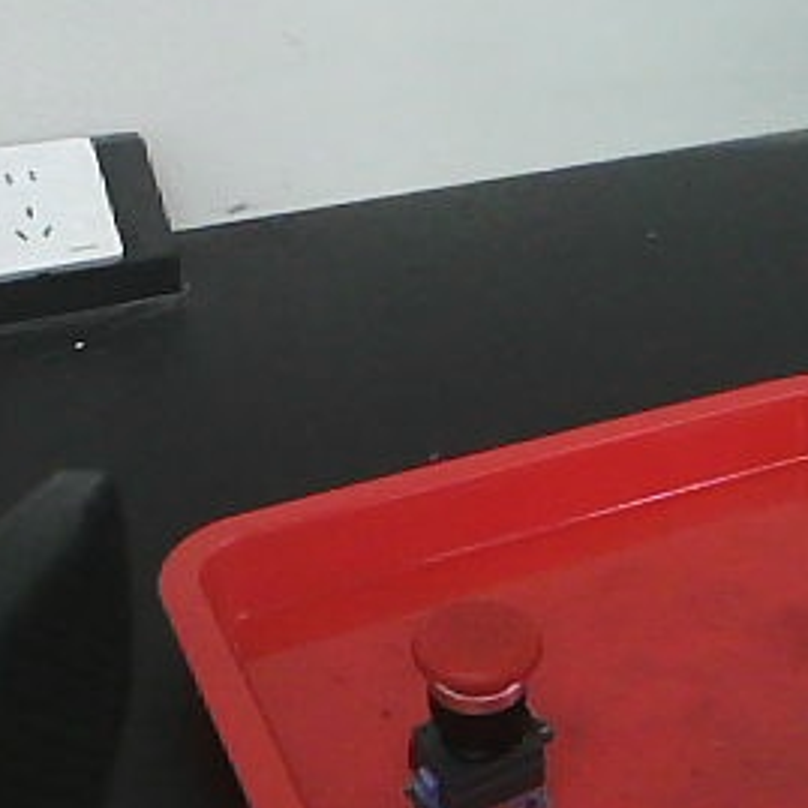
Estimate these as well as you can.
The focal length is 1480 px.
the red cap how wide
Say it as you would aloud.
four centimetres

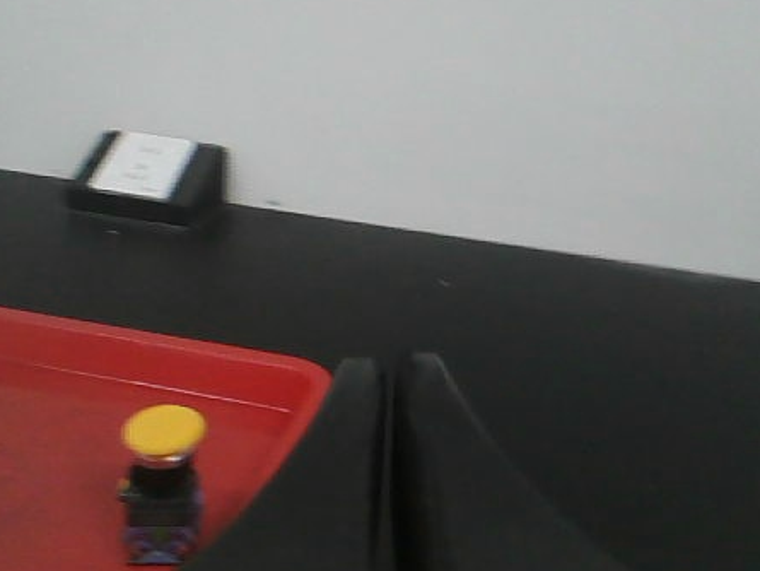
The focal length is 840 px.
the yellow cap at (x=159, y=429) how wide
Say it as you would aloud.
four centimetres

